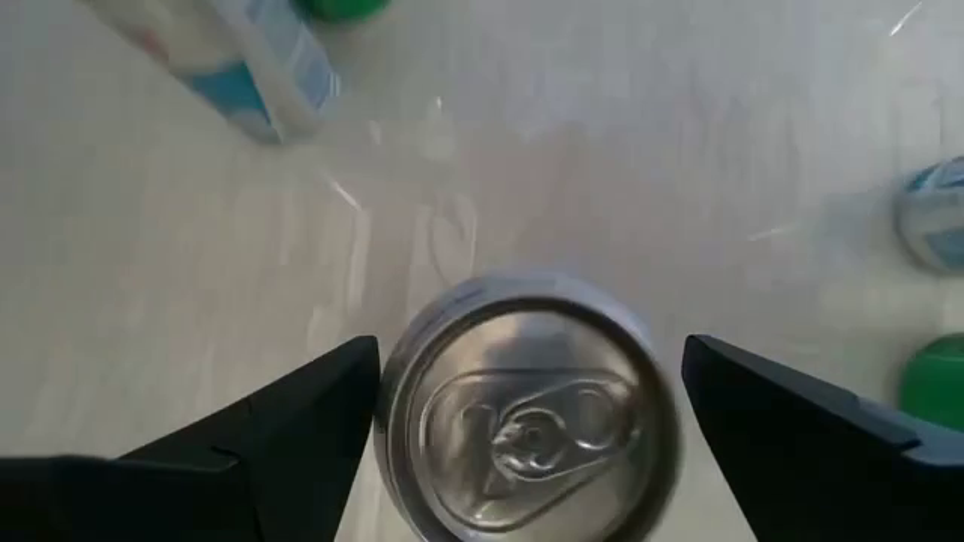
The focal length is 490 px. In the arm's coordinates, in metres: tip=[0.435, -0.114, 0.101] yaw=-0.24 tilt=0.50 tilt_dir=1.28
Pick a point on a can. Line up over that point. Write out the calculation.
Can: at (527, 426)
Where the gripper would land: (536, 355)
Gap right in the image ≈ -0.004 m
Gap up in the image ≈ -0.011 m
Image right, in the arm's axes = (cos(yaw), sin(yaw)) = (cos(-0.24), sin(-0.24)) = (0.971, -0.238)
Image up, in the arm's axes = (-sin(yaw), cos(yaw)) = (0.238, 0.971)
Move = gap right × image right + gap up × image up = -0.004 × (0.971, -0.238) + (-0.011) × (0.238, 0.971) = (-0.007, -0.010) m
Goal = tip + move = (0.435, -0.114) + (-0.007, -0.010) = (0.428, -0.124) m
Distance to move = √((-0.007)² + (-0.010)²) = 0.012 m
Already lined up (within 0.02 m)? 0.012 < 0.02, so yes
